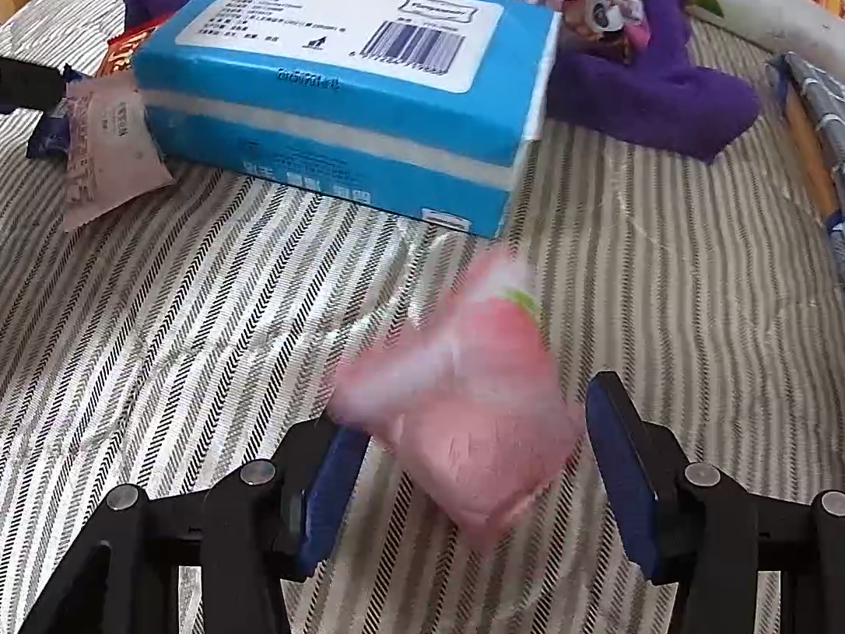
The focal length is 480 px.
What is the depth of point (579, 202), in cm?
20.1
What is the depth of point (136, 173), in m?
0.15
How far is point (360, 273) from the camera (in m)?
0.16
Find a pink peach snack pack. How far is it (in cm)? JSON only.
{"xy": [466, 401], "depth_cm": 10.8}
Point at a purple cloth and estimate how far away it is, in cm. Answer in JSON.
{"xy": [669, 103], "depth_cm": 20.5}
